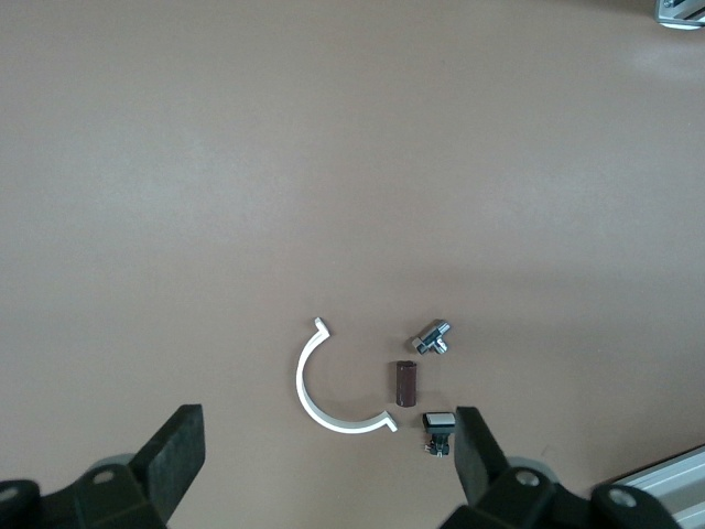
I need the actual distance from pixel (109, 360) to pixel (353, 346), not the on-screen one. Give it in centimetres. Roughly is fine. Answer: Approx. 35 cm.
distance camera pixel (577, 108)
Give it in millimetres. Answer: Approx. 610 mm.
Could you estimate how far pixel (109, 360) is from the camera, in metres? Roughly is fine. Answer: Approx. 0.60 m.
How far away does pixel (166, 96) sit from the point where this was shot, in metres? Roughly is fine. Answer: Approx. 0.57 m.
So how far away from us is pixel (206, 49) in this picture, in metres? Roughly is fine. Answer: Approx. 0.57 m.
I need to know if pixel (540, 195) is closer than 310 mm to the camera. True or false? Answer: False.
